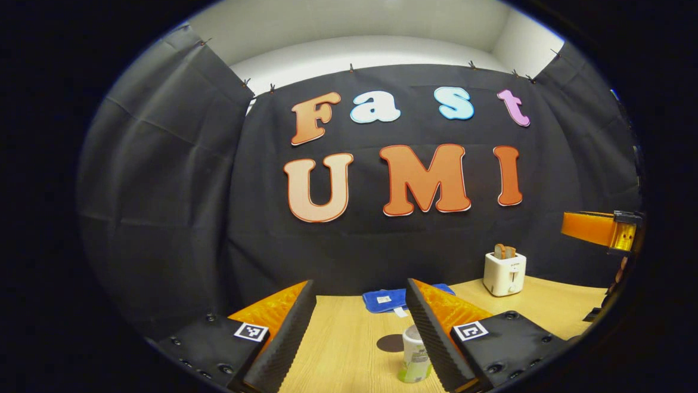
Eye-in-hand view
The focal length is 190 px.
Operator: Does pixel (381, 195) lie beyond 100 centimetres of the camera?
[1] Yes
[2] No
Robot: 2
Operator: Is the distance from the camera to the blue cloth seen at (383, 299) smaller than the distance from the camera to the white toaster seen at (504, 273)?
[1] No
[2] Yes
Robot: 1
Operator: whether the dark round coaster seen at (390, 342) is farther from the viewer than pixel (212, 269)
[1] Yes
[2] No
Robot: 2
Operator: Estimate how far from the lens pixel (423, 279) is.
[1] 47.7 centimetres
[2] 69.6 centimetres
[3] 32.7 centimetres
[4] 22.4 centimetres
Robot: 2
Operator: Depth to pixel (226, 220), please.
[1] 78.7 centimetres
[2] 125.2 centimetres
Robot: 1
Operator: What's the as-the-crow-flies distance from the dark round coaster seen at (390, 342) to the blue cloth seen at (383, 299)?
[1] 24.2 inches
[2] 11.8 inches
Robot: 2
